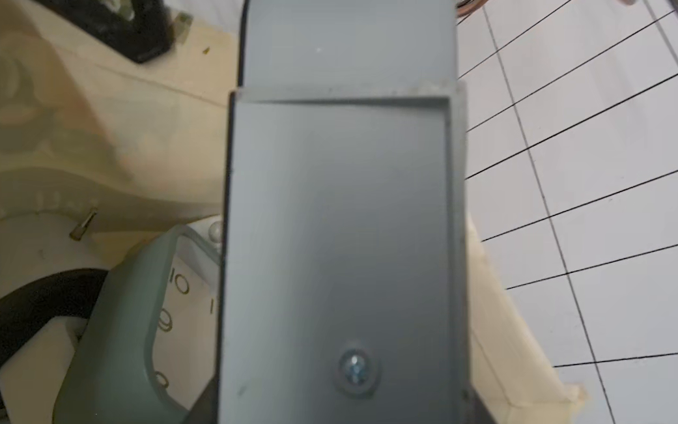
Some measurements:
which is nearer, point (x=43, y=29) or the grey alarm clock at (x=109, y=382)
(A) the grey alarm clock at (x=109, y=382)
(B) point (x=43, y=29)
B
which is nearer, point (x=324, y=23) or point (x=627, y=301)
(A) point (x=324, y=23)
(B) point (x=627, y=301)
A
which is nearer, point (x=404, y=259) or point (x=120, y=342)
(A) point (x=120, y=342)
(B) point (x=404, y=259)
B
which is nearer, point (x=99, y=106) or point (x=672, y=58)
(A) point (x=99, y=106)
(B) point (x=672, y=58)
A
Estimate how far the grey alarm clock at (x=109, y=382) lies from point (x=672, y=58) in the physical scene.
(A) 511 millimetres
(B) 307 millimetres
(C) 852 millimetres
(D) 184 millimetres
A
